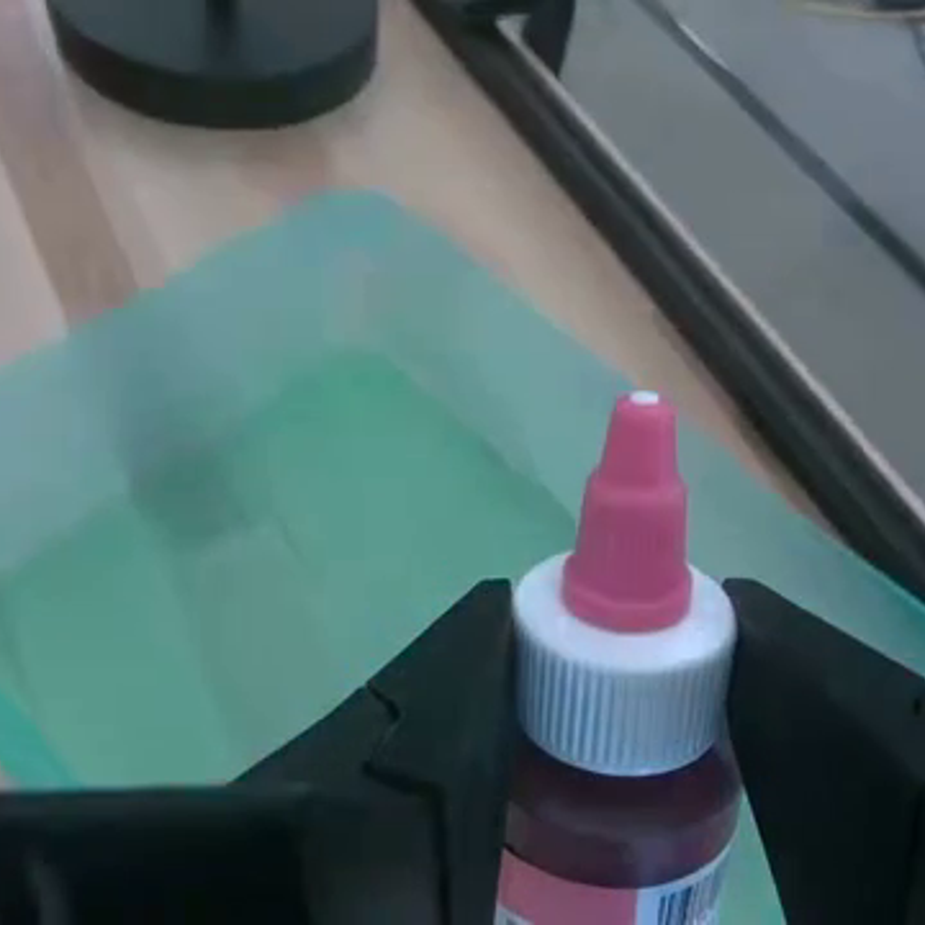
**Question:** In standard image coordinates, where y grows downward, which of the pink nozzle or the pink-tipped bottle at (623, 810) has the smaller y value?
**Answer:** The pink nozzle.

**Question:** Which direction, left or right, would you tug the pink nozzle to get it nearer the middle of the image?
**Answer:** Left.

**Question:** After turning this image 90 degrees to the left, is the pink nozzle in the top or bottom half?
**Answer:** Top.

